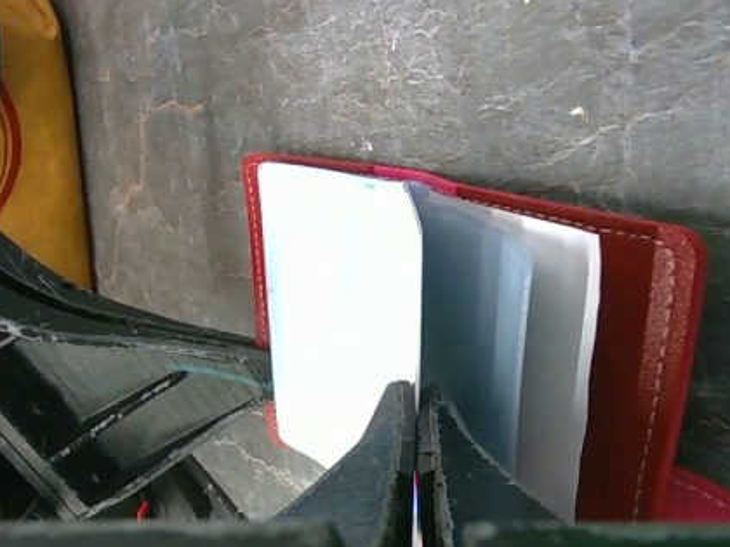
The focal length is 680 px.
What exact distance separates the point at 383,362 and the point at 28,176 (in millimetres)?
331

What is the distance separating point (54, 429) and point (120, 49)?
0.201 metres

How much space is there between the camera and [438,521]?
7.6cm

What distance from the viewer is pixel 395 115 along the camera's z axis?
17.7 centimetres

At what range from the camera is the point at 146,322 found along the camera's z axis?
235 mm

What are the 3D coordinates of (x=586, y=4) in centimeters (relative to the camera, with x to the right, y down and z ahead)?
(4.1, -4.9, 12.5)

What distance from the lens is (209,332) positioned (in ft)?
0.783

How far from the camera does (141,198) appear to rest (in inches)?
14.21

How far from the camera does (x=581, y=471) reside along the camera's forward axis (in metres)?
0.134

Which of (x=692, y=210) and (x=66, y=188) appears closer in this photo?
(x=692, y=210)

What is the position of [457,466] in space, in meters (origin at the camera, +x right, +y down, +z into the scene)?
(0.013, 0.028, 0.095)

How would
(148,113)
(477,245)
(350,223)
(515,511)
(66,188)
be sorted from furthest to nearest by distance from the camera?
1. (66,188)
2. (148,113)
3. (350,223)
4. (477,245)
5. (515,511)

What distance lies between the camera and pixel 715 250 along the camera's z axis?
0.110 meters

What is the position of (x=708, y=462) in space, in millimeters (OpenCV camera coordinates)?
(62, 34, 116)

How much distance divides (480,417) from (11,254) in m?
0.174

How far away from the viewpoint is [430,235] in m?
0.159

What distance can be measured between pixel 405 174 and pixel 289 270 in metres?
0.048

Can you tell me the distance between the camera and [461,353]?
15.5 centimetres

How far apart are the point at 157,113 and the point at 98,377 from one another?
0.472 feet

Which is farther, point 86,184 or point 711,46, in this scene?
point 86,184

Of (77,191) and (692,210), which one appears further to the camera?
(77,191)

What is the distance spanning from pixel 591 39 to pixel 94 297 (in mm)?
186

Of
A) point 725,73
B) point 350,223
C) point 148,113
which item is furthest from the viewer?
point 148,113
